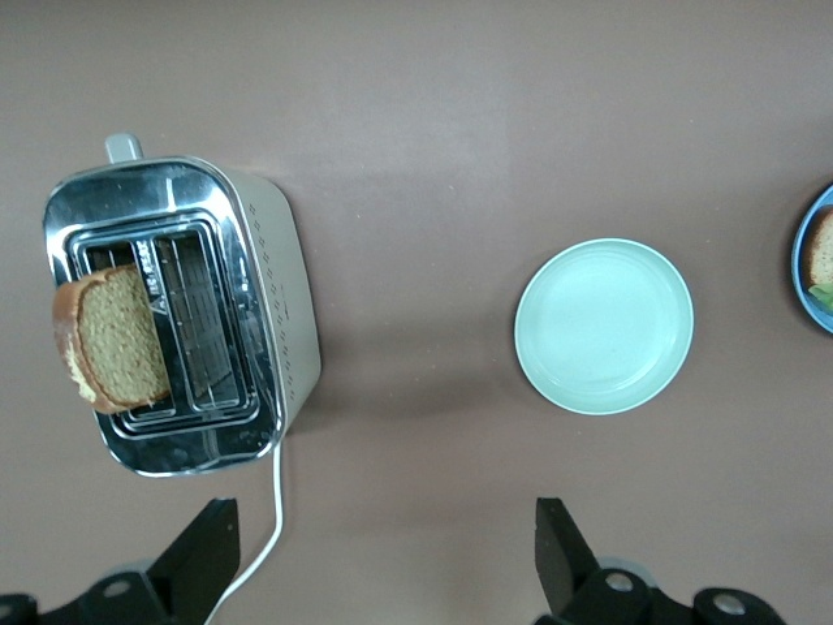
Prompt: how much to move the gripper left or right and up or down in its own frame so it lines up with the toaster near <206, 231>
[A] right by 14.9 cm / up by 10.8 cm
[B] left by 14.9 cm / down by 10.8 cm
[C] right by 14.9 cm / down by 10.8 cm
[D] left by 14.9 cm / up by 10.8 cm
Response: [D] left by 14.9 cm / up by 10.8 cm

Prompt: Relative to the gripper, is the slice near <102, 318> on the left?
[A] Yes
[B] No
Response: [A] Yes

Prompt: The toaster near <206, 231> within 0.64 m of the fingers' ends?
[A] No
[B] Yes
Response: [B] Yes

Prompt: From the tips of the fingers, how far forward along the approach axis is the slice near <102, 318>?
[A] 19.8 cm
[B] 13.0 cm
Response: [A] 19.8 cm

